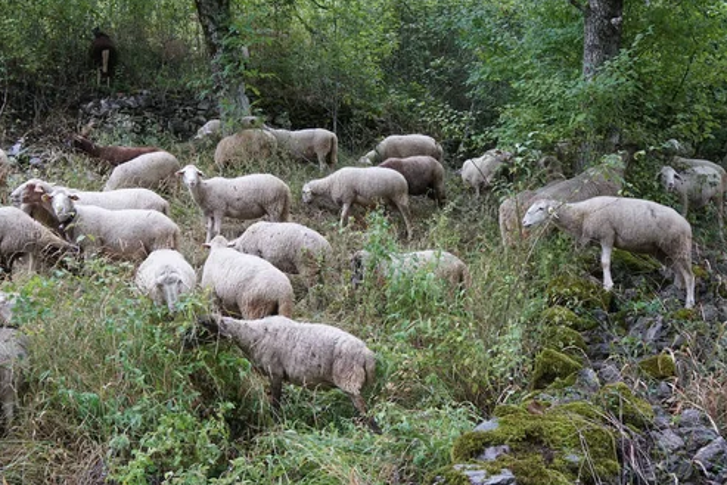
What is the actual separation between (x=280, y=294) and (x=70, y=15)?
9.68 metres

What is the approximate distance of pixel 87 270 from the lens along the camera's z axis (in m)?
7.94

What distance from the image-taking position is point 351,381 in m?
6.05

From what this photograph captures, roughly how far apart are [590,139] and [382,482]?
6.19m

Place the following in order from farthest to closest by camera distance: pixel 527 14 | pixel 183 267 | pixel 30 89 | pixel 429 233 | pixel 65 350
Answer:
pixel 30 89 → pixel 527 14 → pixel 429 233 → pixel 183 267 → pixel 65 350

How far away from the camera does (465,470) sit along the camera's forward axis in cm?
439

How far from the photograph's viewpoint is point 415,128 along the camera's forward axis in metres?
15.2

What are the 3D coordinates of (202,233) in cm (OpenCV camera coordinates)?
(-190, -10, 1017)

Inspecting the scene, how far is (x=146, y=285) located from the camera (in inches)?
283

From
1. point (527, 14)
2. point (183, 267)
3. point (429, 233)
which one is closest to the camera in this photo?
point (183, 267)

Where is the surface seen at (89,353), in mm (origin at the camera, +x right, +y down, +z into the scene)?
(-1977, 797, 6170)

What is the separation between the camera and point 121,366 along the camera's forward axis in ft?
19.5

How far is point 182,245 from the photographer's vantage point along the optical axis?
923 centimetres

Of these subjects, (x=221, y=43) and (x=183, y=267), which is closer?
(x=183, y=267)

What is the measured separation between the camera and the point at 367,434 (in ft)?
18.3

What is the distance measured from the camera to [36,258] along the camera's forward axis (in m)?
8.54

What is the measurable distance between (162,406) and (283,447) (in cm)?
87

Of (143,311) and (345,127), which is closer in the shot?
(143,311)

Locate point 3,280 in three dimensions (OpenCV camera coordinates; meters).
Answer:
(-3.32, 0.35, 7.88)

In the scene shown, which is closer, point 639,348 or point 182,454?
point 182,454

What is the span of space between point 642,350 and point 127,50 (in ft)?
37.9

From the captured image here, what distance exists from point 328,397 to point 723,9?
786cm

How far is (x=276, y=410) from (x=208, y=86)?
853 cm
